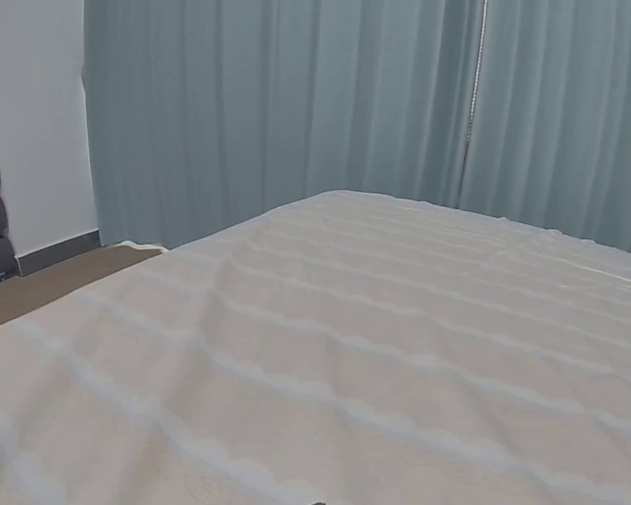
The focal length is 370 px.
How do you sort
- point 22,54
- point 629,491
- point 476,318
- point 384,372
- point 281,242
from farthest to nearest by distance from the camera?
point 22,54 > point 281,242 > point 476,318 > point 384,372 > point 629,491

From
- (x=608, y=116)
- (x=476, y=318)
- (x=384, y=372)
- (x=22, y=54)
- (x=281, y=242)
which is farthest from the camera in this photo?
(x=22, y=54)

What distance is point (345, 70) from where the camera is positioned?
3.896 feet

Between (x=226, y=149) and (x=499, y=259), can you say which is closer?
(x=499, y=259)

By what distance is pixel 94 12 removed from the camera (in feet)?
4.78

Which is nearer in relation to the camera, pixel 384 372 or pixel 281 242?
pixel 384 372

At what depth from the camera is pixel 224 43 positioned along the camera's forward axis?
1.32m

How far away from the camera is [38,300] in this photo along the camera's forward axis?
1.28 meters

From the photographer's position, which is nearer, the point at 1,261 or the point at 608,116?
the point at 608,116

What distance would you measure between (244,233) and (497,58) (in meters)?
0.95

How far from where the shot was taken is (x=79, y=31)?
148.3 cm

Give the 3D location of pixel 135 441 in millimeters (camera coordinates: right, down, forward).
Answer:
(-102, 102, 179)

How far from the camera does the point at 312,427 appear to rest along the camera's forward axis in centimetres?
20.0

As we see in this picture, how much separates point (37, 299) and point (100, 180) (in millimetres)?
688

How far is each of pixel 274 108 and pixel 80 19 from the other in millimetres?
1125

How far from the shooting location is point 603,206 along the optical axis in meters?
0.98

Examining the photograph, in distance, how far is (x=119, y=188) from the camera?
67.76 inches

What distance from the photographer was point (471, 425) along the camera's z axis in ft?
0.67

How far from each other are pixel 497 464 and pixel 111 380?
0.835 feet

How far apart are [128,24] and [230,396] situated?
180.2cm

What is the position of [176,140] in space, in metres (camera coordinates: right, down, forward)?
(-0.582, -0.483, 1.530)

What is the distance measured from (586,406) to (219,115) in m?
1.48

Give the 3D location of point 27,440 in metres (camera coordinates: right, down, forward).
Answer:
(-0.171, 0.102, 0.167)
